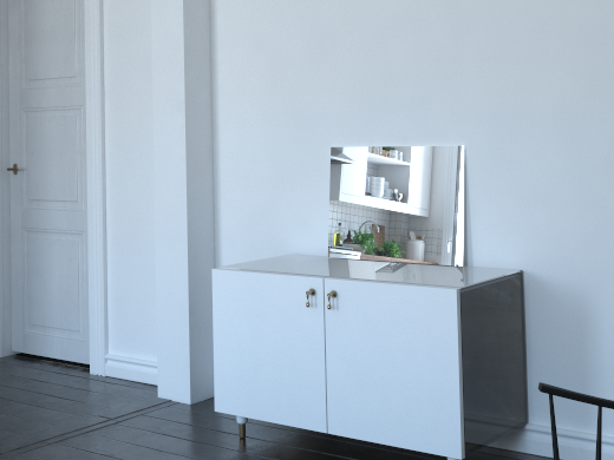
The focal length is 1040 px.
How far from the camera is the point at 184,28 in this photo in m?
5.05

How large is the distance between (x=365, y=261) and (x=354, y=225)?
167 cm

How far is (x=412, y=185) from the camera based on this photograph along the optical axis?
454 centimetres

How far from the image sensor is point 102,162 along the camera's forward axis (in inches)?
226

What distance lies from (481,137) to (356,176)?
25.6 inches

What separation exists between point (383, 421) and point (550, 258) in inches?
36.3

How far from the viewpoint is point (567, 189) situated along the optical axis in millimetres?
4140

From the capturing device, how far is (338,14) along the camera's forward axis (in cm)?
472

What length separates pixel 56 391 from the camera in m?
5.55

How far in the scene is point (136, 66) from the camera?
5547mm

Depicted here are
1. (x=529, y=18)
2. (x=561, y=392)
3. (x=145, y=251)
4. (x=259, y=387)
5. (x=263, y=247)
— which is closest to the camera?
(x=561, y=392)

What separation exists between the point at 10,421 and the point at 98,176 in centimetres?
142

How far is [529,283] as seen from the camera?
4.28 metres

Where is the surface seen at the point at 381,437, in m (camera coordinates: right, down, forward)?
(0.29, 0.78, 4.11)

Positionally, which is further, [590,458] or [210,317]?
[210,317]

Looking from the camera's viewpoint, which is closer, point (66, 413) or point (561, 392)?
point (561, 392)

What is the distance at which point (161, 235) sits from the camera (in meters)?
5.25

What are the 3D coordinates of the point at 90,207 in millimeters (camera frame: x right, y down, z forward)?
(-1203, -131, 5813)

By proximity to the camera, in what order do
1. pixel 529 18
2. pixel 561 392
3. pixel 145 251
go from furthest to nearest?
pixel 145 251, pixel 529 18, pixel 561 392

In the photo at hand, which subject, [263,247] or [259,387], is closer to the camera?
[259,387]

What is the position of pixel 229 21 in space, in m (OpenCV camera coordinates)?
(-0.39, -1.04, 5.12)

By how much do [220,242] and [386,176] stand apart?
3.53ft

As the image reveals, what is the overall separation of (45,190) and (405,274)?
2.20 m
